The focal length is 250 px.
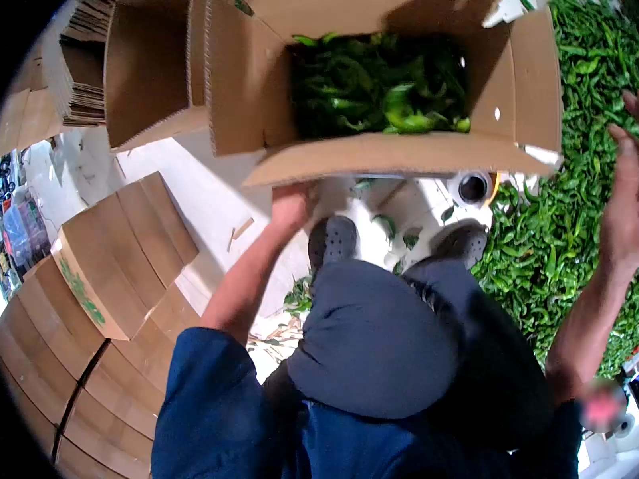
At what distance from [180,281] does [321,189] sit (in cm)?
61.2

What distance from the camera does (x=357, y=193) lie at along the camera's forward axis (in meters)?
0.548

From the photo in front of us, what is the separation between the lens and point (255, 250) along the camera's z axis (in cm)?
42.1

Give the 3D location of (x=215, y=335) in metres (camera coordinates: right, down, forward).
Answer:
(-0.132, 0.118, 0.270)

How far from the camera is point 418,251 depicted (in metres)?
0.585

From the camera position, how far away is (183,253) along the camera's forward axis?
639 millimetres

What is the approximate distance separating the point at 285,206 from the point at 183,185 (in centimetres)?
37.7

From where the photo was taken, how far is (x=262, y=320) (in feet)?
2.663

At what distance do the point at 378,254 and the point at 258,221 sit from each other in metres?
0.323

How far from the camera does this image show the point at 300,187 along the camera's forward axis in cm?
47.9

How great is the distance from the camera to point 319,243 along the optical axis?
582 millimetres

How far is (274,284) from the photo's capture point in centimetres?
71.8

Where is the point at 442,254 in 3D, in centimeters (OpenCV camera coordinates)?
(31.1, 3.7, 56.7)

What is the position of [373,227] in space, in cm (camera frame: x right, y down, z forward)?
(13.0, -2.8, 58.1)

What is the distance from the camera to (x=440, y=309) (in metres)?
0.434
